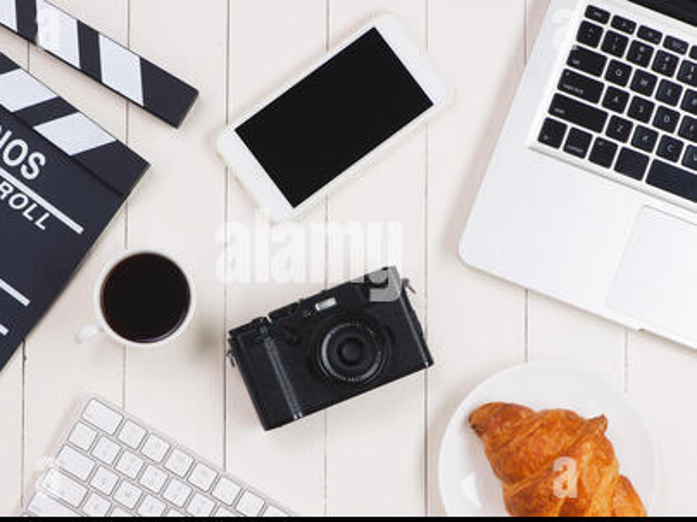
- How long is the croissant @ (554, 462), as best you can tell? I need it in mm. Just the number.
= 122
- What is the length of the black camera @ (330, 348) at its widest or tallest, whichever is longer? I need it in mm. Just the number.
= 114
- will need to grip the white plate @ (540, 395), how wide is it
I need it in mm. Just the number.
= 128
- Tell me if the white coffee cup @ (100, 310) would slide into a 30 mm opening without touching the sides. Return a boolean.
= false
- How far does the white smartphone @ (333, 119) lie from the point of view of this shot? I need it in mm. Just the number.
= 825
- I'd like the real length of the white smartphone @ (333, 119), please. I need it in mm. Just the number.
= 144
